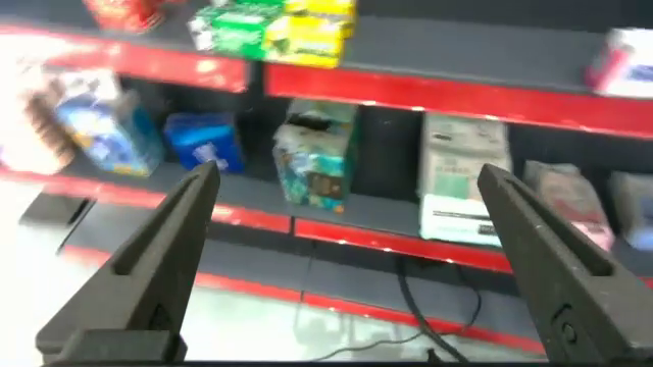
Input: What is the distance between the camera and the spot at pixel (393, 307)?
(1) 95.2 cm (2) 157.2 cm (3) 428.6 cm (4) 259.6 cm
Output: 1
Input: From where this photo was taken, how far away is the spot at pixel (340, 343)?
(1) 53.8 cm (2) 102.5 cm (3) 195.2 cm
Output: 2
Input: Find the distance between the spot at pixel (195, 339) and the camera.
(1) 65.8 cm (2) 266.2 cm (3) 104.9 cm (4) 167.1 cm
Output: 3
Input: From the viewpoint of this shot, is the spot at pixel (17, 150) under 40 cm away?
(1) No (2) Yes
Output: 1
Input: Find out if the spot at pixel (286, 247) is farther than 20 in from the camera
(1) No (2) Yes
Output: 2
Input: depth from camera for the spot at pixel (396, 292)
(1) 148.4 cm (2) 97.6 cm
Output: 2
